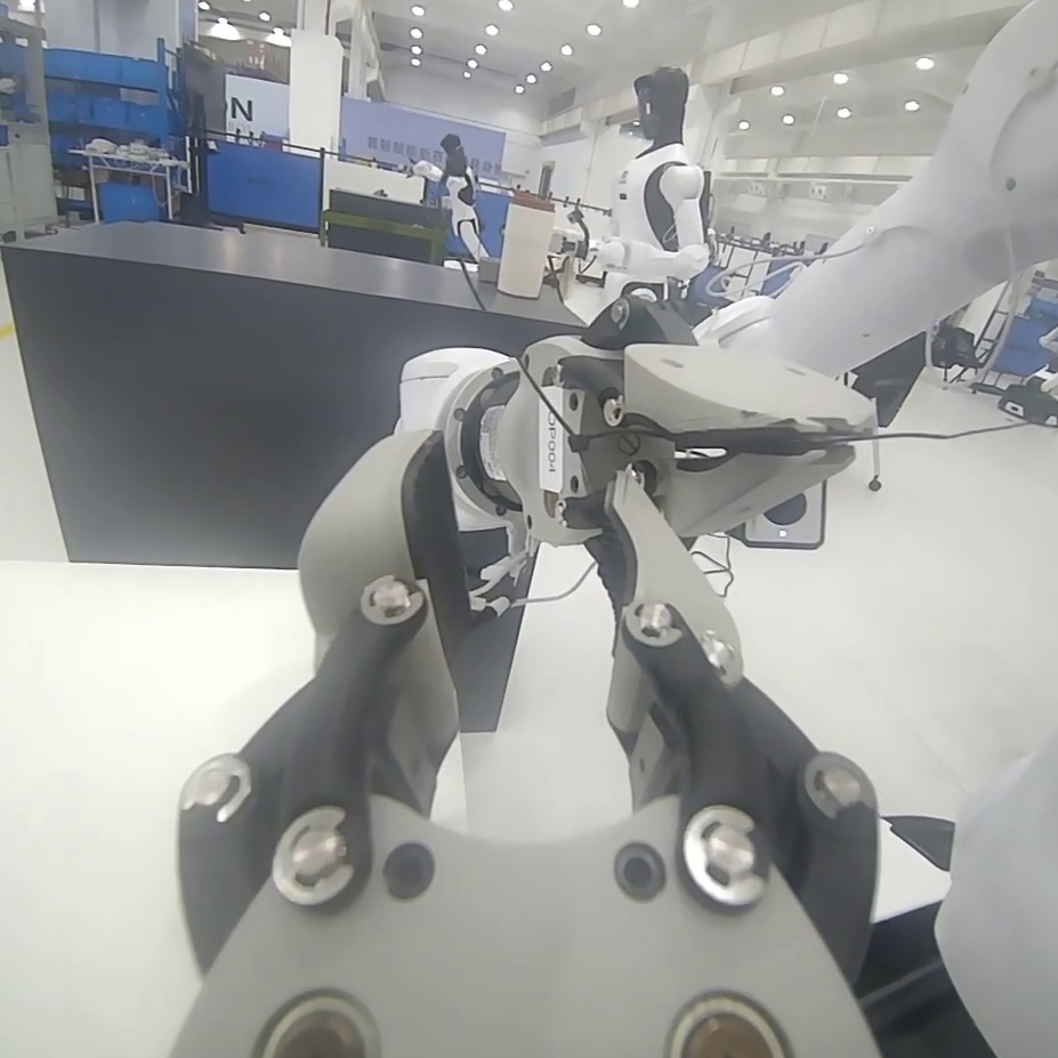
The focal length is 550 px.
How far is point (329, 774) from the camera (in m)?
0.07
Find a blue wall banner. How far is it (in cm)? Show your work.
Location: (390, 135)
Endpoints: (341, 125), (503, 156)
Span in the image = √((503 − 341)² + (156 − 125)²) = 165 px
Physical span ≈ 181.4 cm
Distance = focal length × physical span ÷ span in the image = 550 × 181.4 ÷ 165 = 604.7 cm
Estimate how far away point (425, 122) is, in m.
5.98
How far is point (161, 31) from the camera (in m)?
4.70
